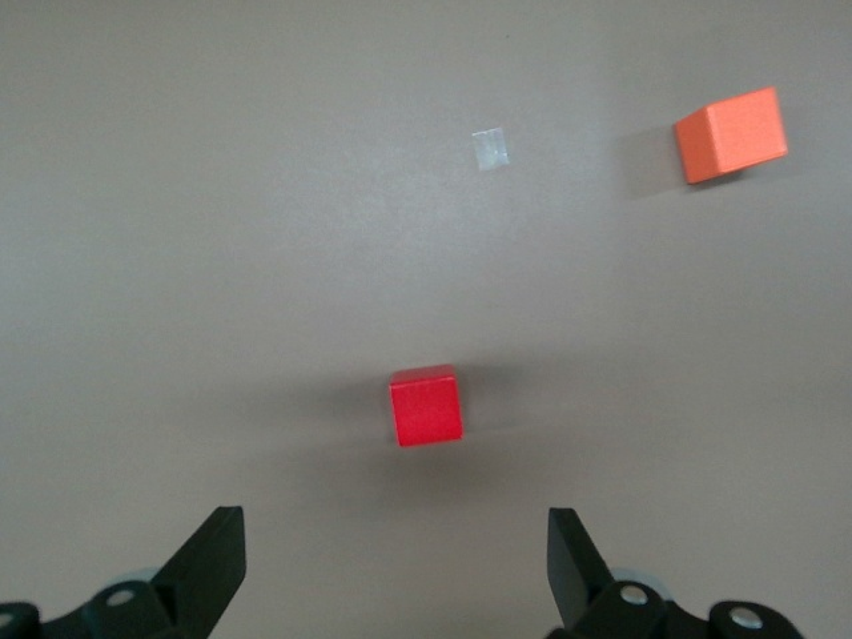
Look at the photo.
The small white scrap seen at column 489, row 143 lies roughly 320 millimeters from the fingertips.
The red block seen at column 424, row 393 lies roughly 209 millimeters from the fingertips.
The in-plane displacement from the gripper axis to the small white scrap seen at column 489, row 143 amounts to 56 millimeters right and 183 millimeters up.
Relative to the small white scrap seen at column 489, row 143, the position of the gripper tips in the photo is lower.
